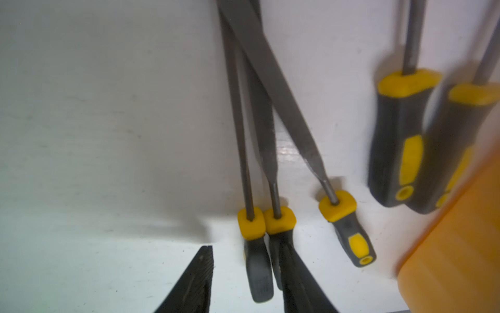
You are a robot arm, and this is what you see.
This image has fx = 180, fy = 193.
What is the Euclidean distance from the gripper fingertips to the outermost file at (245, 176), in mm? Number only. 44
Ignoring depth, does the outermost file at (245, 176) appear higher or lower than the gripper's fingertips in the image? higher
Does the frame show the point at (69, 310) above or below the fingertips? below
